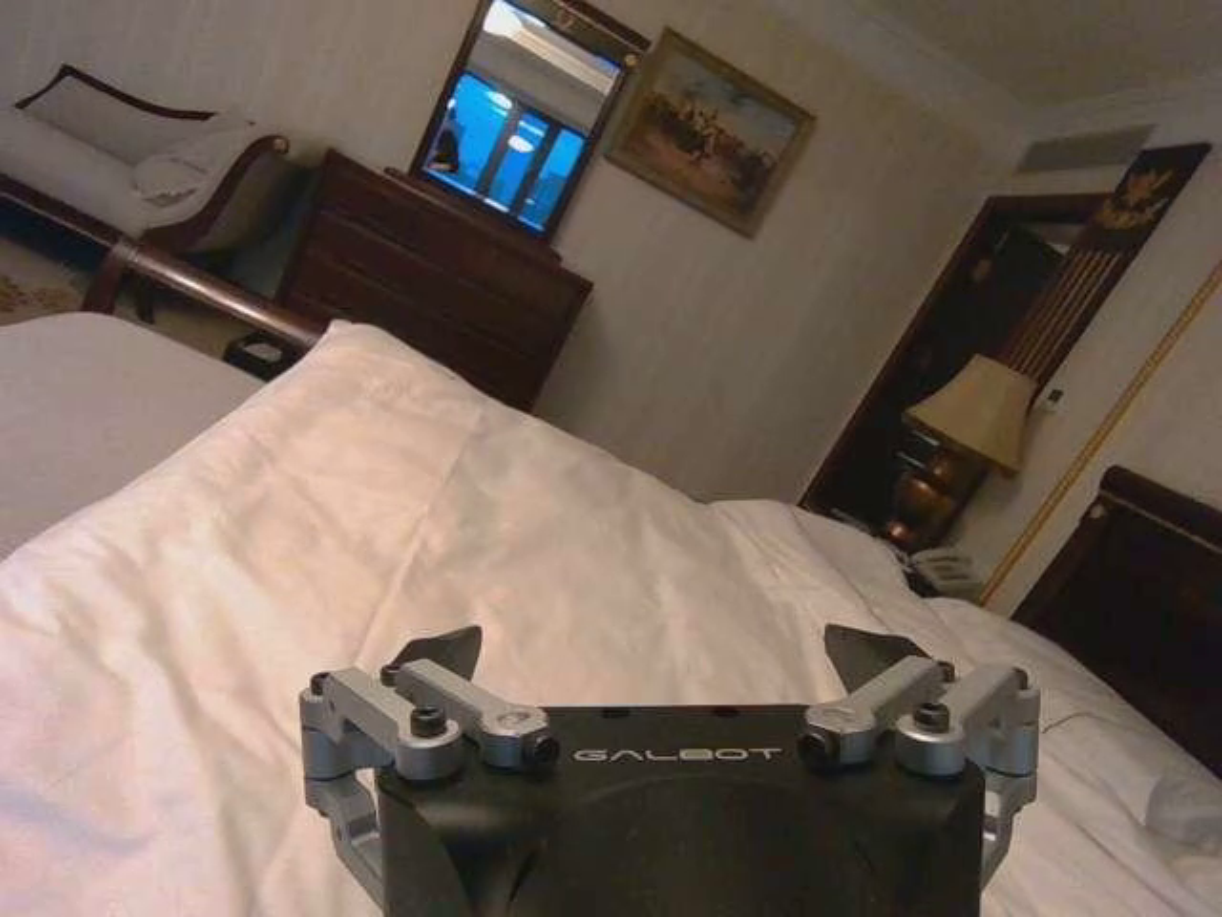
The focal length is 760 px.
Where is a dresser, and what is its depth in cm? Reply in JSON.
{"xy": [426, 287], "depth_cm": 307.7}
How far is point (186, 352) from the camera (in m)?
1.58
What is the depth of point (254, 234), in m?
3.08
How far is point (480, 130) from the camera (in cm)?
333.7
